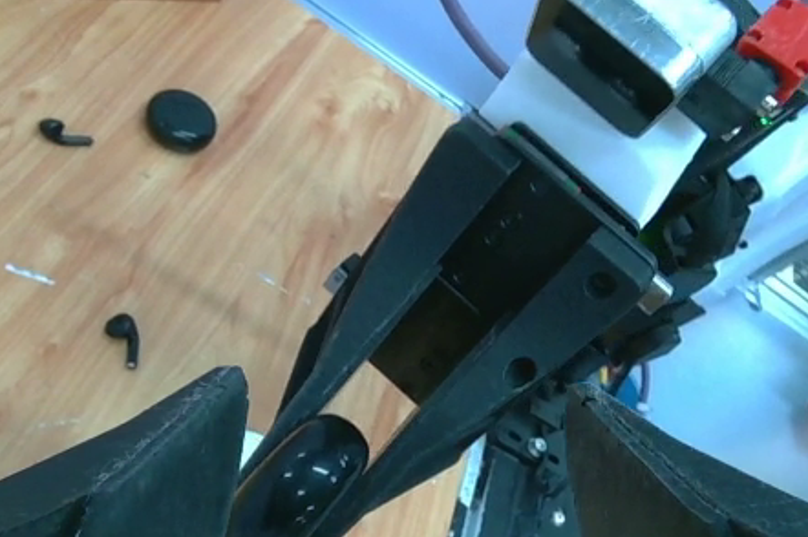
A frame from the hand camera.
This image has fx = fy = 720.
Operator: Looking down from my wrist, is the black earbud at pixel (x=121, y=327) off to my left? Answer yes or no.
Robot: yes
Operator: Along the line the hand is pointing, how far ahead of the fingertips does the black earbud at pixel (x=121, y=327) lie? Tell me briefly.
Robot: The approach-axis offset between the TCP and the black earbud at pixel (x=121, y=327) is 0.162 meters.
